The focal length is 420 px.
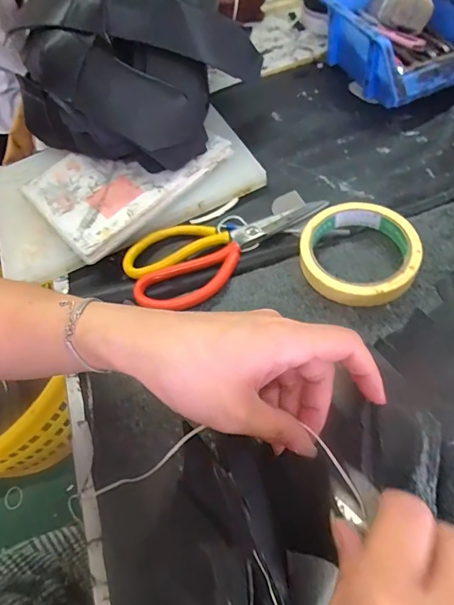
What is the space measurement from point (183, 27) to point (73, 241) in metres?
0.277

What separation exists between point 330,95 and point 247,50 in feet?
0.407

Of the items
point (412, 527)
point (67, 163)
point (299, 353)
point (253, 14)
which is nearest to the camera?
point (412, 527)

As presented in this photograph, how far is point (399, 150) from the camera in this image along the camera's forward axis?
0.453 metres

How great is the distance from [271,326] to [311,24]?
587 millimetres

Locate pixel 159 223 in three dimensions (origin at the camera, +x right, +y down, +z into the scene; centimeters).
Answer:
(-7.2, -8.4, 43.0)

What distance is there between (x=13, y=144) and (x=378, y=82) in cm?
67.7

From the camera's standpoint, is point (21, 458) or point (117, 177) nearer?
point (117, 177)

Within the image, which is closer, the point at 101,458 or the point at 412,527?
the point at 412,527

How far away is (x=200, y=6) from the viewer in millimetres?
463

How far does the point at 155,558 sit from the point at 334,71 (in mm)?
581

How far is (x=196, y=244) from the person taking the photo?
40.8 centimetres

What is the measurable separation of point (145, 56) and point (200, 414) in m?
0.384

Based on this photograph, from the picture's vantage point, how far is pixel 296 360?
0.220 m

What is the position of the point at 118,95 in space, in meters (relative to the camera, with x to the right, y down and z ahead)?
(-0.116, -0.220, 0.415)

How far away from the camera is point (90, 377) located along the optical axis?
1.147 ft

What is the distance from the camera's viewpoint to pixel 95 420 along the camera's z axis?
0.331 metres

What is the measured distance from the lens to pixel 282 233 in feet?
1.349

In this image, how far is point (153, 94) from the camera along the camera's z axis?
0.424 m

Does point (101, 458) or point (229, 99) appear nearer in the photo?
point (101, 458)

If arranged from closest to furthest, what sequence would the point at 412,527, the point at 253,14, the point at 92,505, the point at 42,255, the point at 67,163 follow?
the point at 412,527 → the point at 92,505 → the point at 42,255 → the point at 67,163 → the point at 253,14

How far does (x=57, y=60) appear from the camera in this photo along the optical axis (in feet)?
1.364

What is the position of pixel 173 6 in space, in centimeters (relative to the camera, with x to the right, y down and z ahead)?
(-5.9, -32.9, 42.6)
